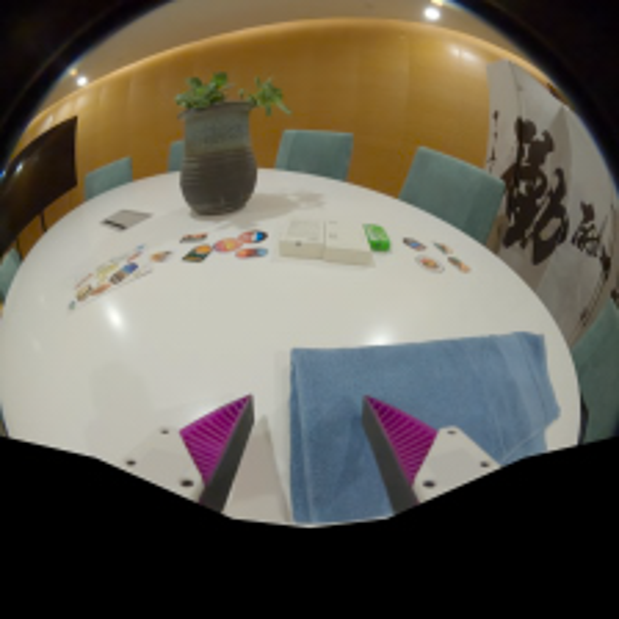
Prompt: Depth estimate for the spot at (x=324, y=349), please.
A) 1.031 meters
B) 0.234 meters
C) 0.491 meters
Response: B

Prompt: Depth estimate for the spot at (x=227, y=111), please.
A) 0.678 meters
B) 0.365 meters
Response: B

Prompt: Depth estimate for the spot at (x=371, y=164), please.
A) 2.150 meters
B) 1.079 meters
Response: A

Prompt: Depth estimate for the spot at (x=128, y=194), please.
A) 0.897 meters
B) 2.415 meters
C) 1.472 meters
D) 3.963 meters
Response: A

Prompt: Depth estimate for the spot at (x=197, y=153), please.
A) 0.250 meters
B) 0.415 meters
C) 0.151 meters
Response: B

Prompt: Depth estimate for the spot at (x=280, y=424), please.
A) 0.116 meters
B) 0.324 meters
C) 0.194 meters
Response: C

